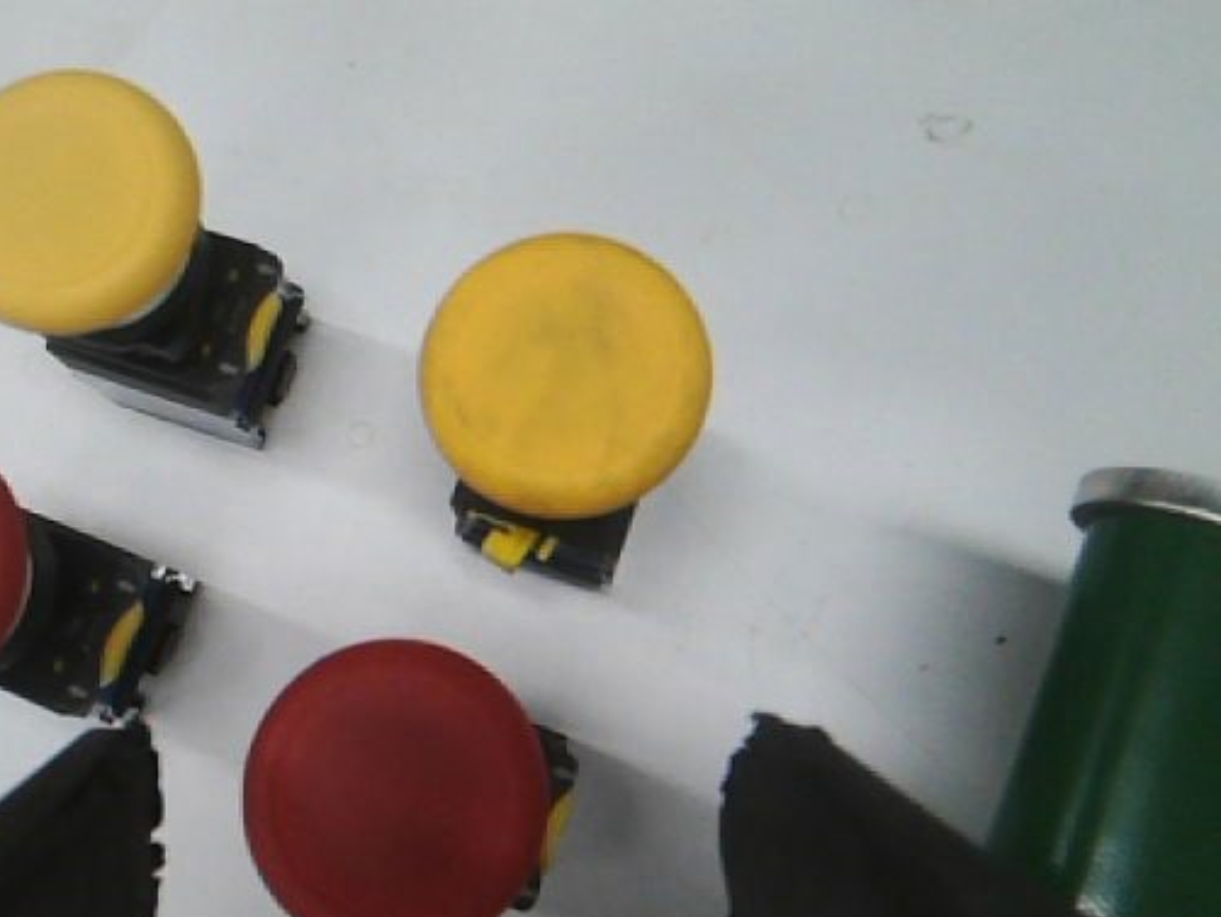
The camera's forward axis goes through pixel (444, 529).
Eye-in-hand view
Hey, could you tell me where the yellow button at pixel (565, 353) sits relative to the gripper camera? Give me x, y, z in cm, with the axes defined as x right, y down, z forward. (1.6, -2.3, 15.5)
